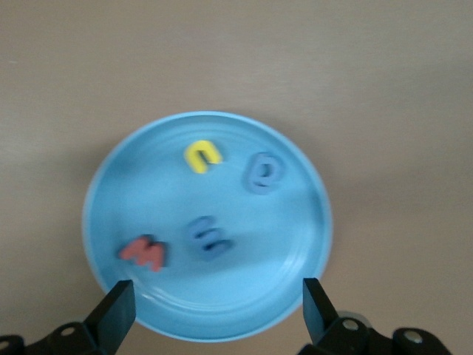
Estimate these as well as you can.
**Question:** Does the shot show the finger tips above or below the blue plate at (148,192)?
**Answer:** below

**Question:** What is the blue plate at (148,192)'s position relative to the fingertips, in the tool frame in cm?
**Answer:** left: 6.4 cm, up: 3.9 cm, forward: 8.4 cm

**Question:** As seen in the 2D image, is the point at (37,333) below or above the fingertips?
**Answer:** below

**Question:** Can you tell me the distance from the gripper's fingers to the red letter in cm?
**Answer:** 10.9 cm

